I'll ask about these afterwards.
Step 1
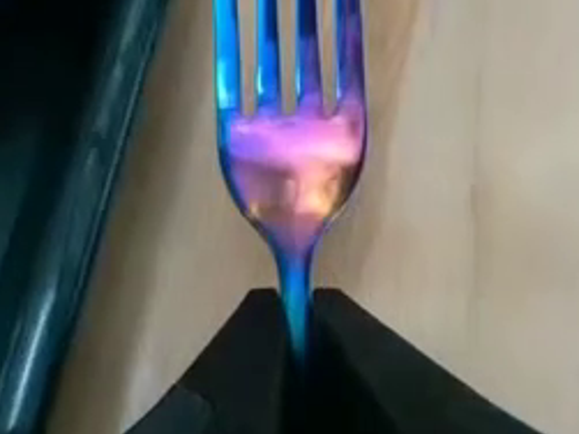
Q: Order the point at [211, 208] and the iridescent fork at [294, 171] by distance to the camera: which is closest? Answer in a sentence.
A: It's the iridescent fork at [294, 171].
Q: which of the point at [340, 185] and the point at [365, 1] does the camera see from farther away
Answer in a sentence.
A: The point at [365, 1] lies farther out.
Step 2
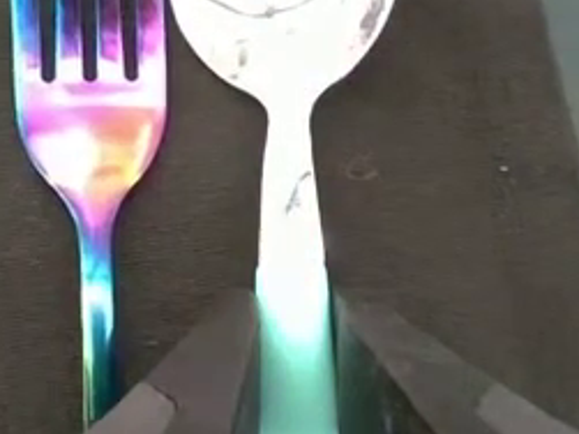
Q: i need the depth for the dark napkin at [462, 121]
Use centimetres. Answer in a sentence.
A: It's roughly 13.9 cm from the lens.
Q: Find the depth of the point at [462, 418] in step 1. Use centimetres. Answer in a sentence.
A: It's about 7.0 cm away.
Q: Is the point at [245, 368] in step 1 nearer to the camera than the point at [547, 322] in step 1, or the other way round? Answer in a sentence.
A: I'd say the point at [245, 368] in step 1.
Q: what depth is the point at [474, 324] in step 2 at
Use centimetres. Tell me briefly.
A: Depth: 13.0 cm.
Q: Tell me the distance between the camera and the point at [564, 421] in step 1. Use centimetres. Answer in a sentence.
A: The camera is 13.2 cm from the point at [564, 421] in step 1.
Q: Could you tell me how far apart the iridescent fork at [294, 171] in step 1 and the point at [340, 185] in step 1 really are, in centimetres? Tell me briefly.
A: Around 0.7 cm, point to point.
